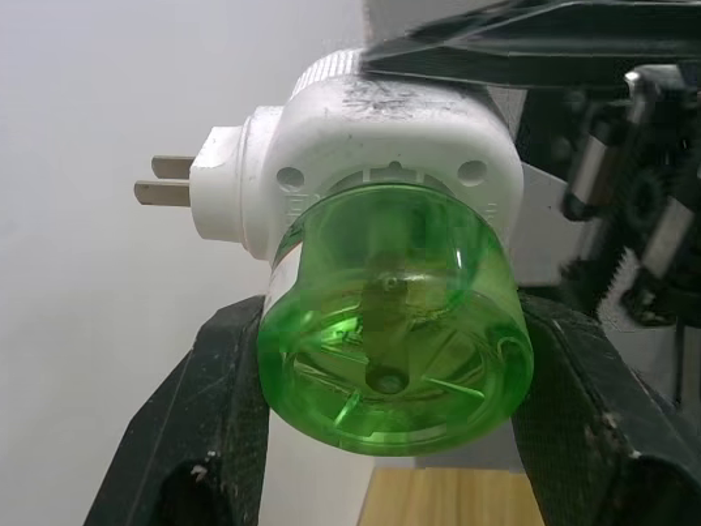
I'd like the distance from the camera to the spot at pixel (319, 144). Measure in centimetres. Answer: About 8.6 centimetres.
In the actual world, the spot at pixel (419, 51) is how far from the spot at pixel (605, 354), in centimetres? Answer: The distance is about 5.9 centimetres.
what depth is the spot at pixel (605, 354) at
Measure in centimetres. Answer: The camera is 6.9 centimetres from the spot at pixel (605, 354).
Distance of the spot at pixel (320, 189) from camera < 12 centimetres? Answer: yes
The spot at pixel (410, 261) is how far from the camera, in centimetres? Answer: Its depth is about 7.0 centimetres.
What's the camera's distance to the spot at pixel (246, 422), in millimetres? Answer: Maybe 68 millimetres.
